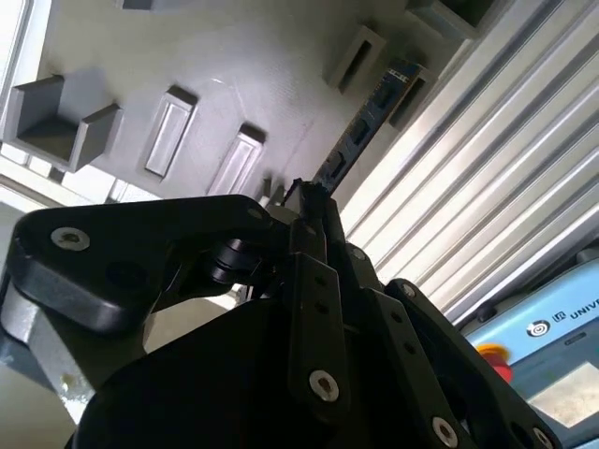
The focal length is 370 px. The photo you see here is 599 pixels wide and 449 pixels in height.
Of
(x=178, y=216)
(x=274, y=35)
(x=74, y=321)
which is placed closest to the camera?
(x=74, y=321)

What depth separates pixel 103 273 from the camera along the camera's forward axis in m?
0.068

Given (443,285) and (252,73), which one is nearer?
(252,73)

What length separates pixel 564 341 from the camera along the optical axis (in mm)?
306

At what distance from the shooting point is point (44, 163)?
25.2 cm

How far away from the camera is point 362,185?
0.263m

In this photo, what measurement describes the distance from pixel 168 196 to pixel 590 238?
1.057ft

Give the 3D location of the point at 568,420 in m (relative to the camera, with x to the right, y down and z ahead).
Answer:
(0.264, 0.192, 0.359)

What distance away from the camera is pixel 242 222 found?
0.105 meters

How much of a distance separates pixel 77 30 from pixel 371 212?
0.216 meters

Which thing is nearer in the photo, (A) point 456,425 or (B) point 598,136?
(A) point 456,425

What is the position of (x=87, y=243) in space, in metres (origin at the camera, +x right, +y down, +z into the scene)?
(-0.042, 0.004, 0.073)

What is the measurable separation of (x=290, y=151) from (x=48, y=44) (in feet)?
0.498

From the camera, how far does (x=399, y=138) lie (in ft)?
0.809

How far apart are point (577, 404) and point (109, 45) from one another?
1.577 ft

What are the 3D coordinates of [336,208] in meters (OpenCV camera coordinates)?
(0.015, -0.006, 0.149)

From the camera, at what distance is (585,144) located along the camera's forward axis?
0.819ft

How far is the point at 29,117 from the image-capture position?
203mm

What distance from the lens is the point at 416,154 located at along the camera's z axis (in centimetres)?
25.3

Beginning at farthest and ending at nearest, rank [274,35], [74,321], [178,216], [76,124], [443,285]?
1. [443,285]
2. [76,124]
3. [274,35]
4. [178,216]
5. [74,321]

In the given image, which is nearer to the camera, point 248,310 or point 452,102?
point 248,310

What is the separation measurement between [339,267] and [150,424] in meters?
0.075

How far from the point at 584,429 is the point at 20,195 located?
0.543 meters
